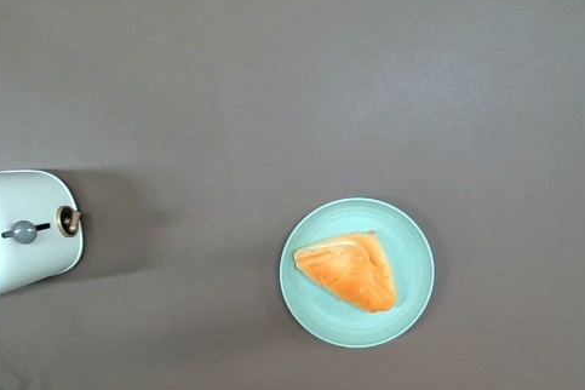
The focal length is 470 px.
breadth of the green plate - 20.0 centimeters
